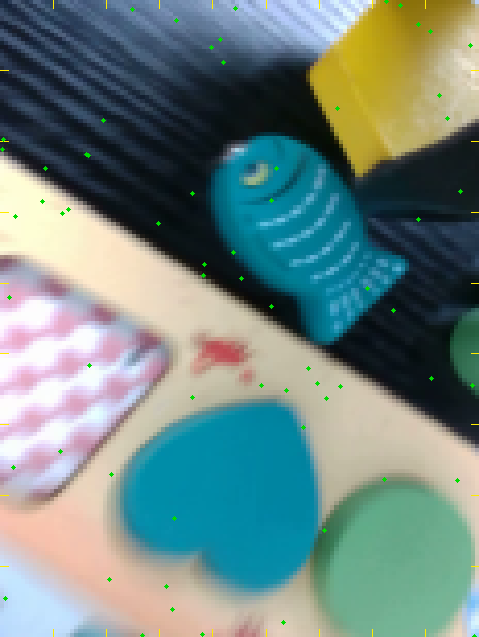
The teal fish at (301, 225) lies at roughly 0.128 m from the camera.
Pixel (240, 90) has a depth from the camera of 0.129 m.
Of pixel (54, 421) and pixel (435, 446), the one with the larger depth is pixel (435, 446).
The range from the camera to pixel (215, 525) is 0.116 m.
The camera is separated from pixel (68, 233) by 0.115 m.
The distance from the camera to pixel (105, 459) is 0.115 m.
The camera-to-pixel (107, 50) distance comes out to 0.122 m.
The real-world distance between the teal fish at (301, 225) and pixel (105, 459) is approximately 0.058 m.
